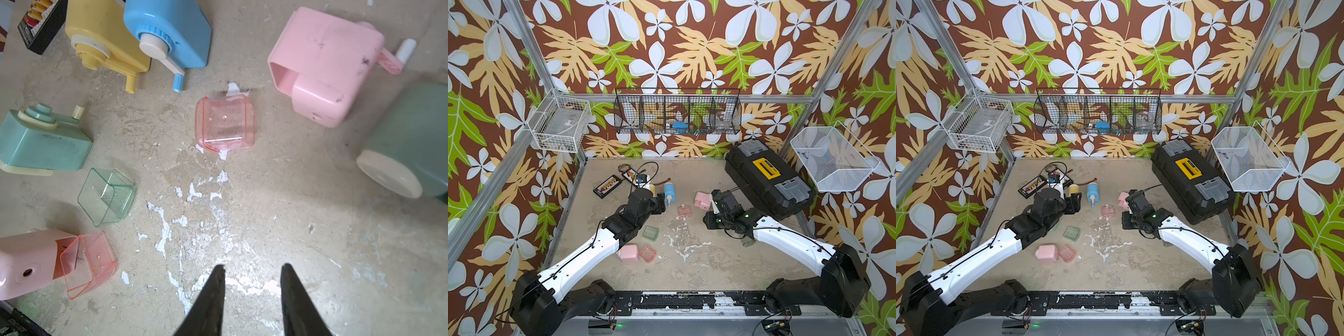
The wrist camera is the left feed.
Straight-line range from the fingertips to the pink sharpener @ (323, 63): 147 millimeters.
